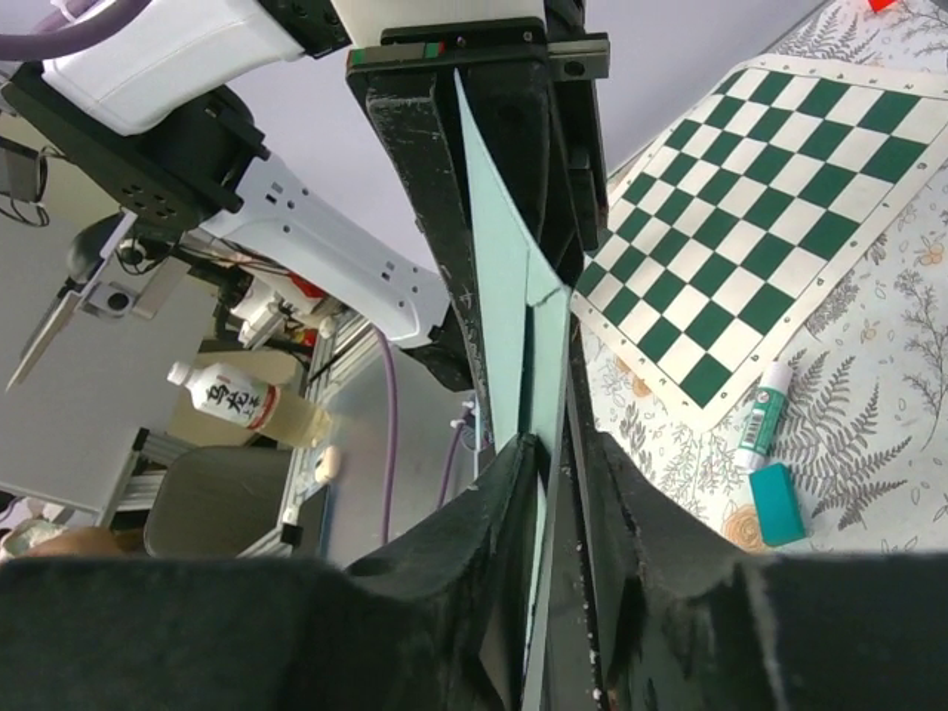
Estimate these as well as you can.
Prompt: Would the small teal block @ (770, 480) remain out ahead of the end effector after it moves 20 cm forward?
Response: No

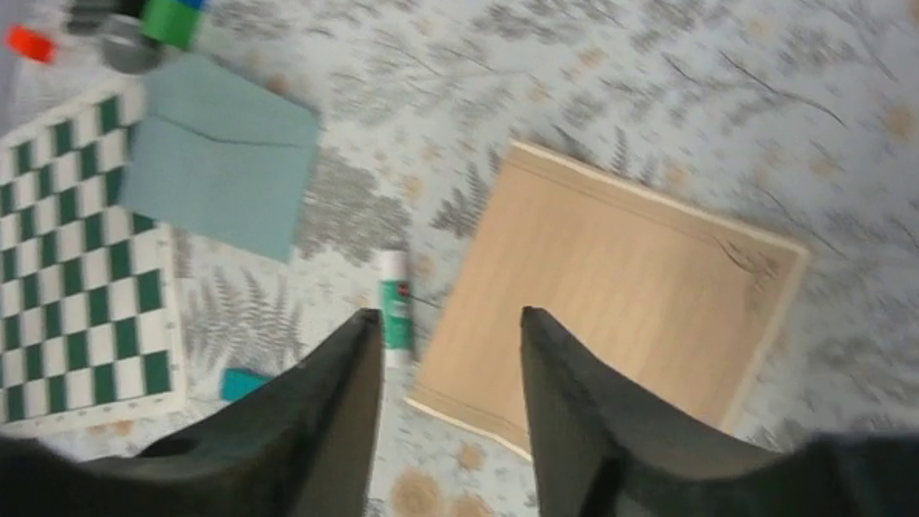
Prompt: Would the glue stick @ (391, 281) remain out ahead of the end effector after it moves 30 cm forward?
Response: No

